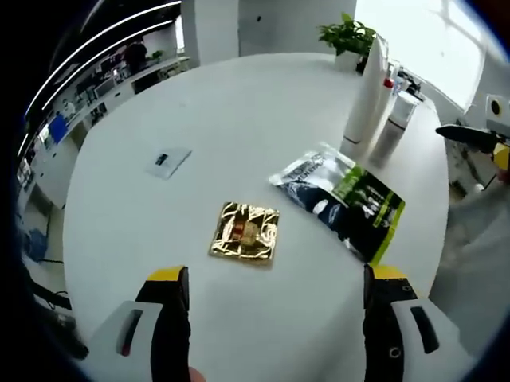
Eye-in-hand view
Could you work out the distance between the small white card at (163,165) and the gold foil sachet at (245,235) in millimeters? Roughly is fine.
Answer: Roughly 177 mm.
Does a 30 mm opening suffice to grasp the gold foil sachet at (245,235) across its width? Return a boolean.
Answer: False
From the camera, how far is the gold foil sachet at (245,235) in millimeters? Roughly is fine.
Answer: Roughly 165 mm.
